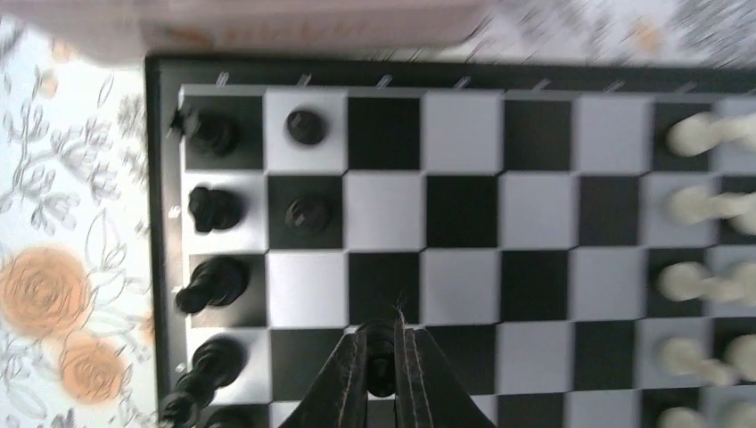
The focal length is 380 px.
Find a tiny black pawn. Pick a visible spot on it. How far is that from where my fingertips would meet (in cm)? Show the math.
Where the fingertips would meet: pixel (387, 353), depth ≈ 9.5 cm
Tiny black pawn: pixel (306, 124), depth ≈ 14.5 cm
Forward = object depth - fingertip depth = 14.5 - 9.5 = 5.0 cm
Right of the fingertips ≈ -3.0 cm
Down from the fingertips ≈ -6.9 cm
Total distance = sqrt(forward^2 + right^2 + down^2) = sqrt(5.0^2 + (-3.0)^2 + (-6.9)^2) = 9.0 cm
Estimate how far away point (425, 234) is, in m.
0.158
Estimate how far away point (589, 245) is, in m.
0.163
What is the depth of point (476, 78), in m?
0.156
